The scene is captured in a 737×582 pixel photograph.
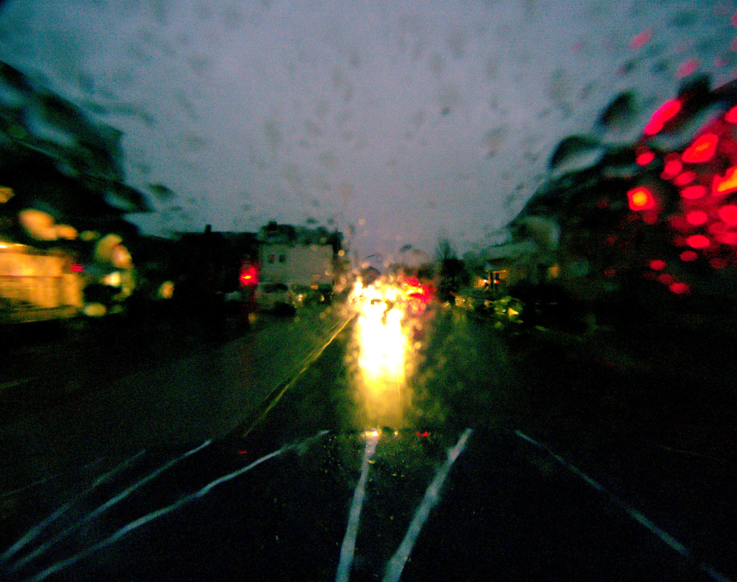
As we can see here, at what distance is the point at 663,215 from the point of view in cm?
908

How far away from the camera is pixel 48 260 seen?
11041 millimetres

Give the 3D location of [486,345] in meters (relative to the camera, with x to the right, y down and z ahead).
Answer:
(3.42, 1.57, 7.95)

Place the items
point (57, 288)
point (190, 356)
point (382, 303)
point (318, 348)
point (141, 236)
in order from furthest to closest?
point (382, 303), point (141, 236), point (57, 288), point (318, 348), point (190, 356)

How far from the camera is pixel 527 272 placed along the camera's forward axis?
20558mm

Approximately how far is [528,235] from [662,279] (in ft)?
45.6

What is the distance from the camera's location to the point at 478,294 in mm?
17149

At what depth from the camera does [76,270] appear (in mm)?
11617

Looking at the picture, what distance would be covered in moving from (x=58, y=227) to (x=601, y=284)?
2528cm

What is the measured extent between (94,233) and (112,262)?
1.41m

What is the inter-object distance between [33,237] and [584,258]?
18316mm

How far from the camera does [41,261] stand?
12619mm

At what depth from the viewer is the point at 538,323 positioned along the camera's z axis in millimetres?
10202

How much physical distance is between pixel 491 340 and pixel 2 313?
12976 millimetres

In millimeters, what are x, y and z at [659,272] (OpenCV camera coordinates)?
(10152, -633, 9435)

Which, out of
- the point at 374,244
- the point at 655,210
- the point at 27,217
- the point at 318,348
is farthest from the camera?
the point at 374,244

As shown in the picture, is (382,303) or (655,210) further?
(382,303)

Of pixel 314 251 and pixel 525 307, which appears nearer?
pixel 525 307

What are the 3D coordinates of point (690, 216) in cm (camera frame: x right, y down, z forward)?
(989, -227, 829)

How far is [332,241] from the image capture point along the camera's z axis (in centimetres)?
3096

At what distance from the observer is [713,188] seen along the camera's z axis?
7.70 m

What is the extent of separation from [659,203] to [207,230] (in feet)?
118

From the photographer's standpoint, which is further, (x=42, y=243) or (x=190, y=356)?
(x=42, y=243)
